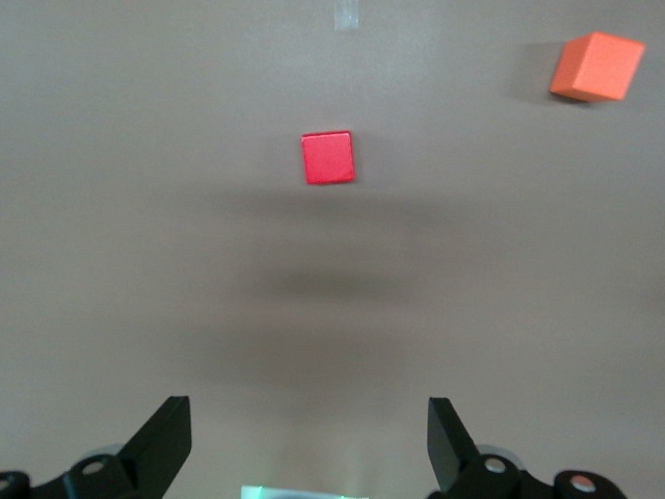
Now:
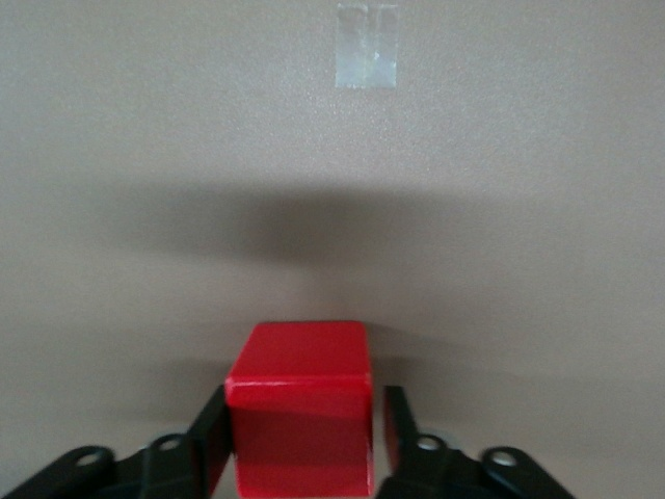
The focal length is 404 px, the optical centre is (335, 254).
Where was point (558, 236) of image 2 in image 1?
[427, 87]
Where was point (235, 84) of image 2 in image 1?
[296, 31]
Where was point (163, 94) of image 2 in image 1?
[269, 37]
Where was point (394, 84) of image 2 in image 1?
[358, 25]
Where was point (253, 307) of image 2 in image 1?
[305, 125]
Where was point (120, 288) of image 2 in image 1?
[252, 119]
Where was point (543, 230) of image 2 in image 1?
[420, 85]
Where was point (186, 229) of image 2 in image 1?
[278, 92]
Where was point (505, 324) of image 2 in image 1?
[408, 128]
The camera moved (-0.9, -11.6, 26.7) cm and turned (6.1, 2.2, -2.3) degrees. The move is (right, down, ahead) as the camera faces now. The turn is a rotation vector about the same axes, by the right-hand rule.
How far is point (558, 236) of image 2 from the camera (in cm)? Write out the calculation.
In image 1: (427, 87)
Lens distortion: small
With the camera's turn undone = (427, 87) rotated by (-6.1, -2.2, 2.3) degrees = (413, 140)
Parallax in x = 413 − 558 = -145 px
Pixels from centre = 413 − 335 = 78 px
Depth = (focal length × move right − pixels from centre × move ahead) ÷ parallax = (404 × (-0.9) − 78 × 26.7) ÷ (-145) = (-363.6 − 2082.6) ÷ (-145) = -2446.2 ÷ (-145) = 16.9 cm
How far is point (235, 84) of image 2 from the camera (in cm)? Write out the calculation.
In image 1: (296, 31)
Lens distortion: small
With the camera's turn undone = (296, 31) rotated by (-6.1, -2.2, 2.3) degrees = (290, 82)
Parallax in x = 290 − 235 = 55 px
Pixels from centre = 290 − 335 = -45 px
Depth = (focal length × move right − pixels from centre × move ahead) ÷ parallax = (404 × (-0.9) − (-45) × 26.7) ÷ 55 = (-363.6 − (-1201.5)) ÷ 55 = 837.9 ÷ 55 = 15.2 cm
